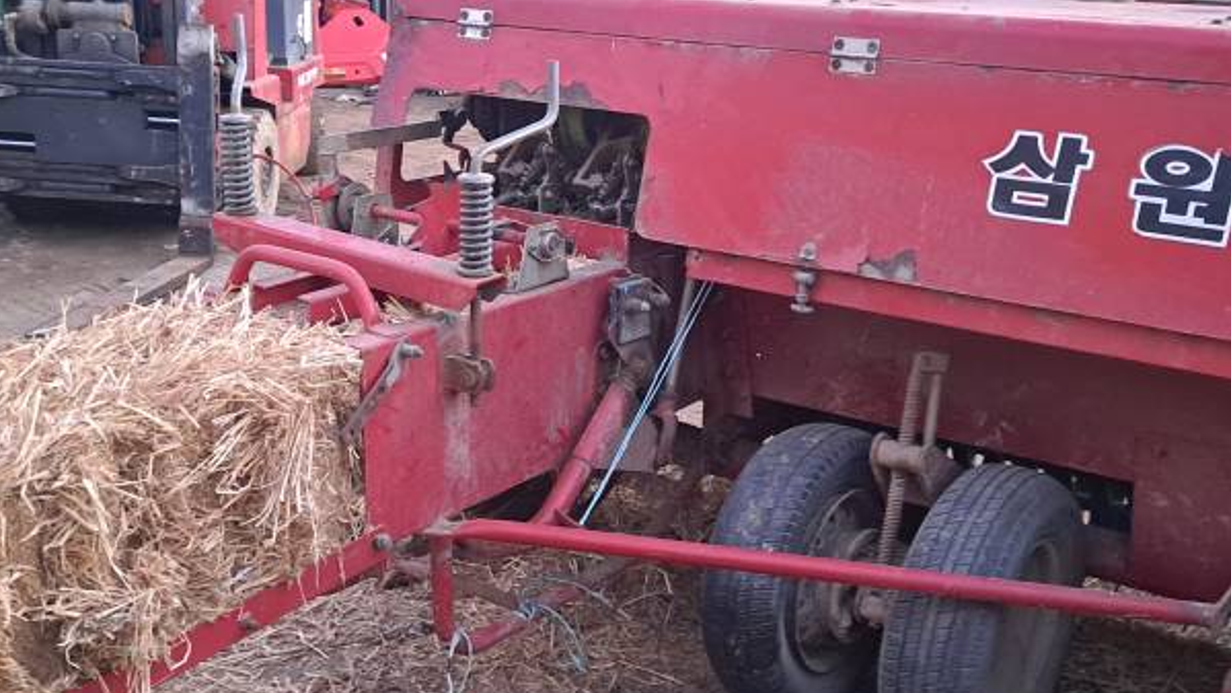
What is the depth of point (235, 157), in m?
2.345
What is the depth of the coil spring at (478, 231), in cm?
210.0
